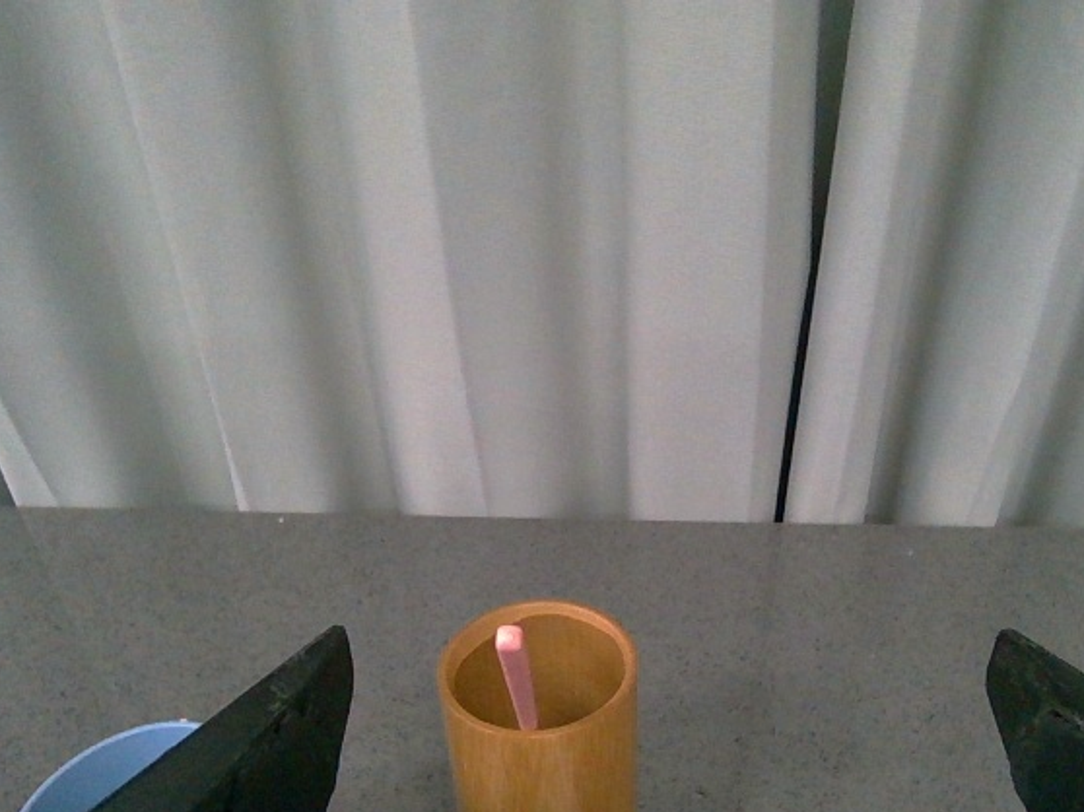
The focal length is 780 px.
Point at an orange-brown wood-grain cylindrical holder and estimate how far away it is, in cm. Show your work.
Pixel: (544, 795)
Opposite edges: (451, 766), (634, 766)
Span in the image = 634 - 451 = 183 px
True span: about 7.4 cm
Distance from the camera = focal length * true span / span in the image = 780 * 7.4 / 183 = 31.5 cm
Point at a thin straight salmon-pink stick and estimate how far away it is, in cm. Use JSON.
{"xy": [509, 642], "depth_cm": 21.5}
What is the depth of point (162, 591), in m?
0.56
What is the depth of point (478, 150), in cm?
50.1
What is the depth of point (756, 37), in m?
0.45
